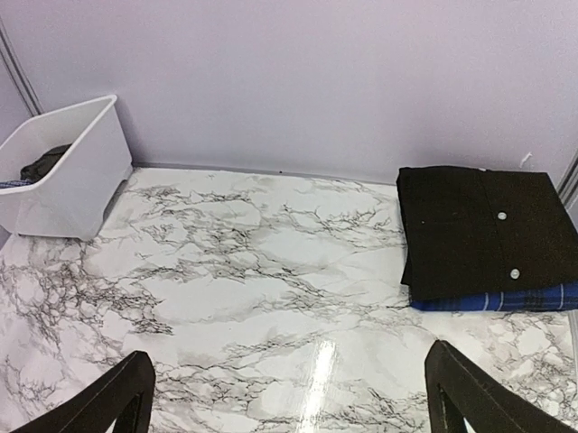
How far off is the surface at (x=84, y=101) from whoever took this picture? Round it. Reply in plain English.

The depth is 57 centimeters.

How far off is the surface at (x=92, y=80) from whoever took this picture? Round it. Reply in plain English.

The depth is 52 centimeters.

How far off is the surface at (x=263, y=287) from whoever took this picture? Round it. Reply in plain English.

The depth is 41 centimeters.

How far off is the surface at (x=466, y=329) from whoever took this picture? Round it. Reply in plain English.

The depth is 33 centimeters.

